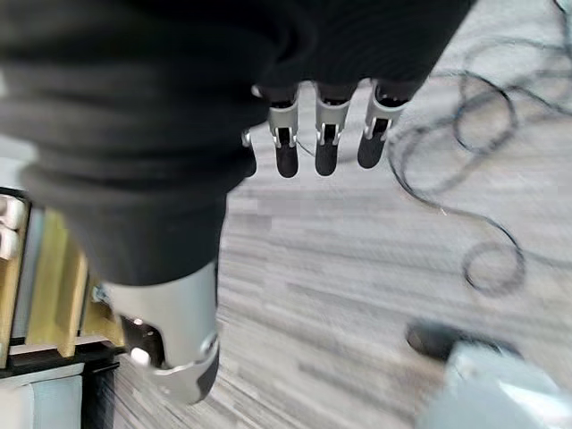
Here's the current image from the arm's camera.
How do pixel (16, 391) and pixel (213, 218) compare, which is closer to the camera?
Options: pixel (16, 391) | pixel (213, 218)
pixel (213, 218)
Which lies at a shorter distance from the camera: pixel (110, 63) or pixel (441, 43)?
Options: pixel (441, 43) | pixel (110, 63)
pixel (110, 63)
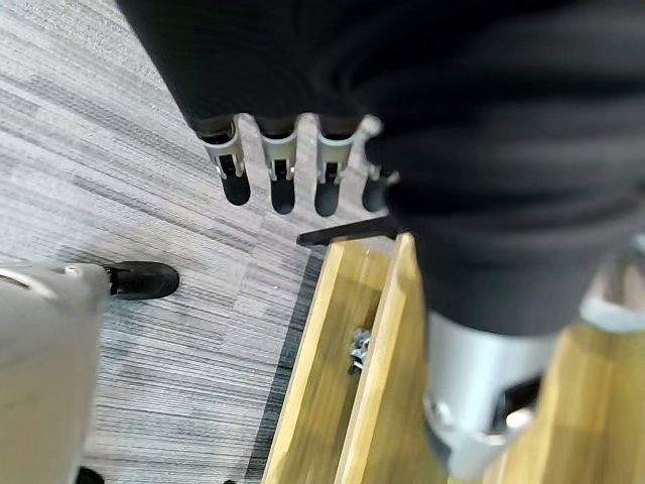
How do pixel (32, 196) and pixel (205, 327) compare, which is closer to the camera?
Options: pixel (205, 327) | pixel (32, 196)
pixel (32, 196)
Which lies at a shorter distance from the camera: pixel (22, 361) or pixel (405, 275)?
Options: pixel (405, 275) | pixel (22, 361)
pixel (22, 361)
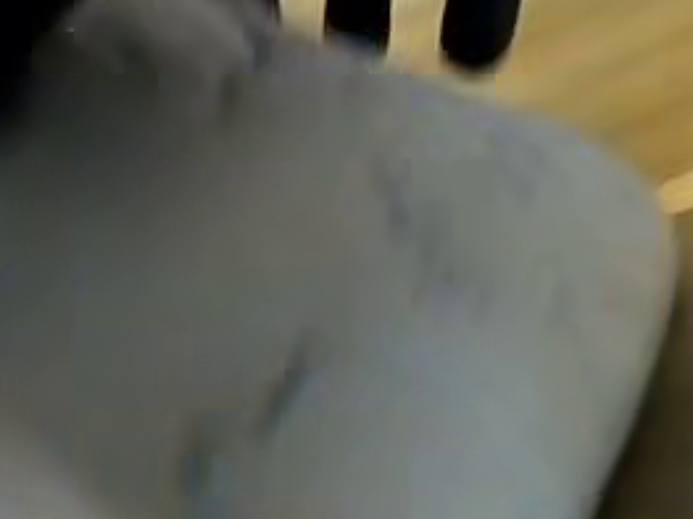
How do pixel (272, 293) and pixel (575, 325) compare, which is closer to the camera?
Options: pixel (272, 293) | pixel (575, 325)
pixel (272, 293)
